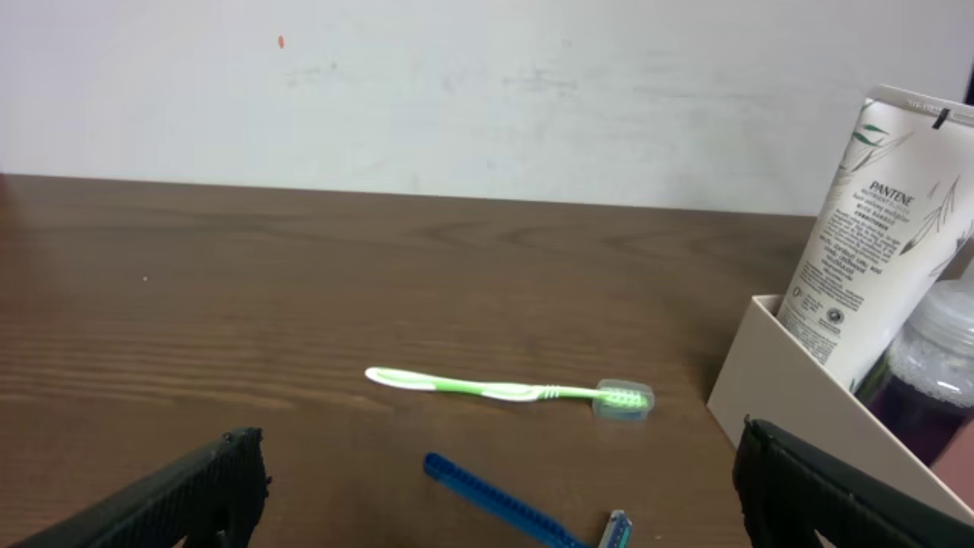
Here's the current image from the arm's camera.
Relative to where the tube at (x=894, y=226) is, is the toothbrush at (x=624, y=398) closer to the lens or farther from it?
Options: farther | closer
farther

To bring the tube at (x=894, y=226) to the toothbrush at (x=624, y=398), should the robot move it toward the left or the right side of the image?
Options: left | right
left

